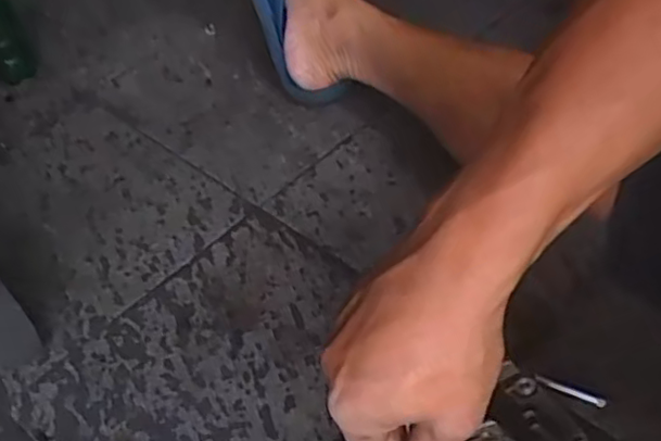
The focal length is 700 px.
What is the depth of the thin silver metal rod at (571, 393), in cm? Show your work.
Edges: (536, 379), (607, 405)
Real size ≈ 6.0 cm
Size in the image = √((607 − 536)² + (405 − 379)²) = 76 px
Distance from the camera = focal length × real size / size in the image = 700 × 6.0 / 76 = 55.3 cm
